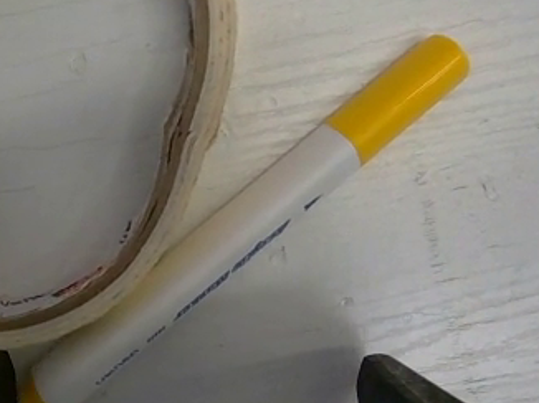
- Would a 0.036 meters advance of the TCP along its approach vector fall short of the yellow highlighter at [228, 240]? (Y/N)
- N
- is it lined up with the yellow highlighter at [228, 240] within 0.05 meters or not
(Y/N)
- Y
